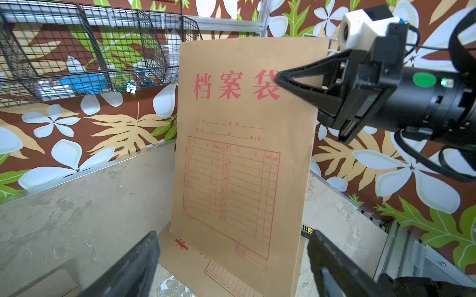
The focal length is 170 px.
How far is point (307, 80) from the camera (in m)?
0.201
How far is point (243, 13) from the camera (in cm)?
61.9
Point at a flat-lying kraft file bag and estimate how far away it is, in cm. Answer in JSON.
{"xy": [247, 126], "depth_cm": 22.6}
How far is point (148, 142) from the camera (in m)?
0.649
